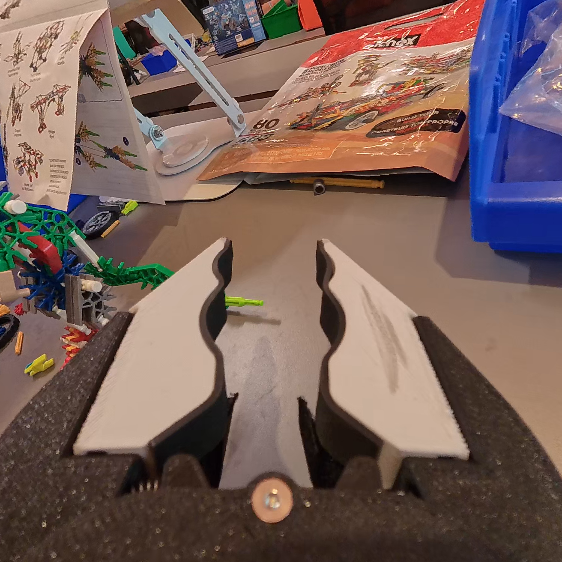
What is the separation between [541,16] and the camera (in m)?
0.260

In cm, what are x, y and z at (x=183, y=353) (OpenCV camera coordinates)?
(-2.3, 1.7, 8.1)

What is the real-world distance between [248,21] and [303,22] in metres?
0.351

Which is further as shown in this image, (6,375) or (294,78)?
(294,78)

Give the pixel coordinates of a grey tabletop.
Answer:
(531,358)

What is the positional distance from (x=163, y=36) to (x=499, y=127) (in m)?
0.272

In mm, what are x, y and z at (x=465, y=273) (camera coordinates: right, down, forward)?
(102, -5, 194)

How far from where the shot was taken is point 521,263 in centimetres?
18.6

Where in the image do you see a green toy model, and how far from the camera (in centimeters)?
(10,246), 15.9 centimeters

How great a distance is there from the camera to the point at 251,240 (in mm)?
280

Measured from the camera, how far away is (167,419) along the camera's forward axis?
67mm

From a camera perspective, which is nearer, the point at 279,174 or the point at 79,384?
the point at 79,384

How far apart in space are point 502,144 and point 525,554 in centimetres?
22.0

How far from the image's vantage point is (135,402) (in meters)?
0.069

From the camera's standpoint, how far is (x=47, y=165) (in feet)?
0.838

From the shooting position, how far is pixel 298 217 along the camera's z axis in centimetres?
27.8

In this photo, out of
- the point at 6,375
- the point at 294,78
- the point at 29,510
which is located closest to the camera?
the point at 29,510

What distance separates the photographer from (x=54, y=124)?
244mm

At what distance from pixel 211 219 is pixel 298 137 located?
112mm
